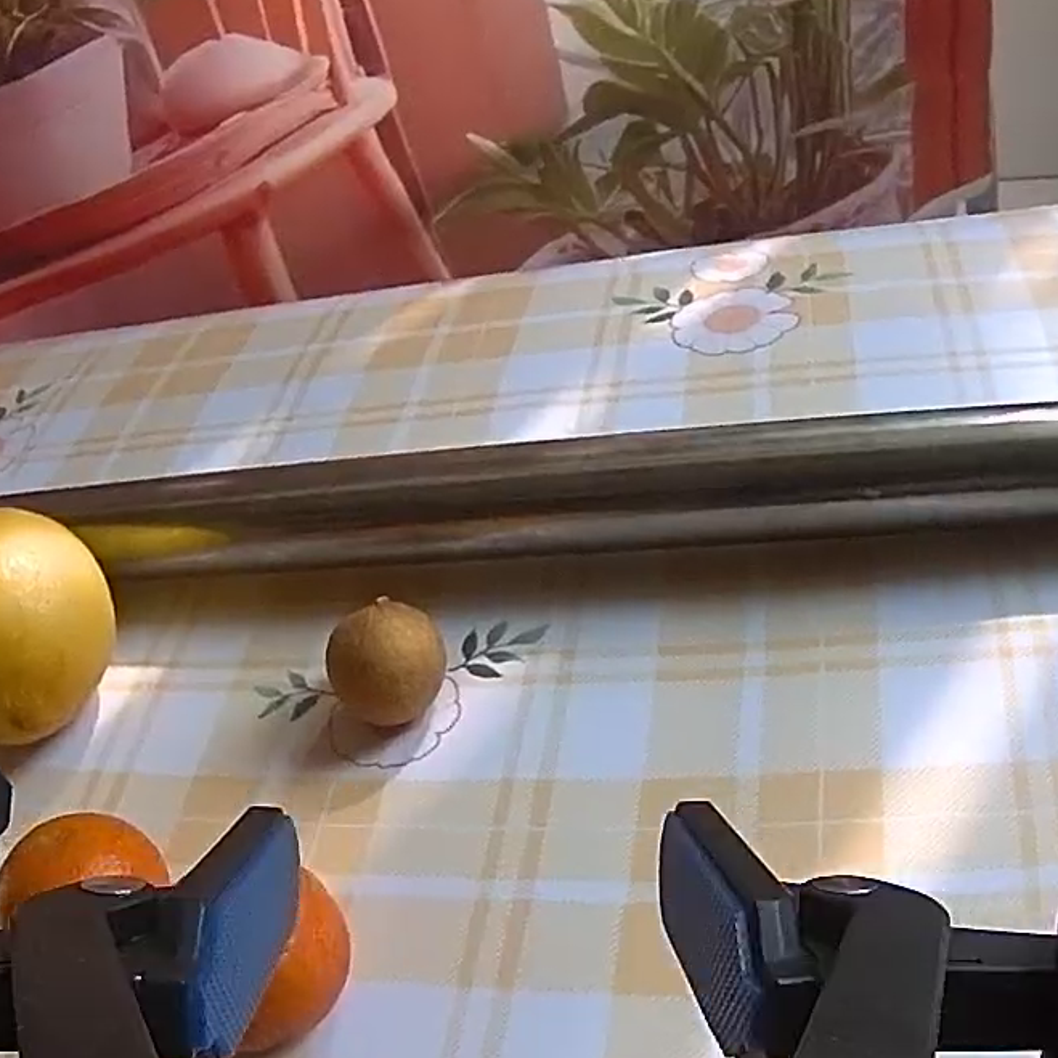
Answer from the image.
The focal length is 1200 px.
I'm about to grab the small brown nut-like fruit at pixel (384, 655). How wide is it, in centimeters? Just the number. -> 3
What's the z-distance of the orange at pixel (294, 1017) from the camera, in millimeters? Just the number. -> 205
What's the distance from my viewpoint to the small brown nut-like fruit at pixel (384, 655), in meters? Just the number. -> 0.26
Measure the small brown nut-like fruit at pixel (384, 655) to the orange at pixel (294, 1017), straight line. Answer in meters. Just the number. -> 0.08
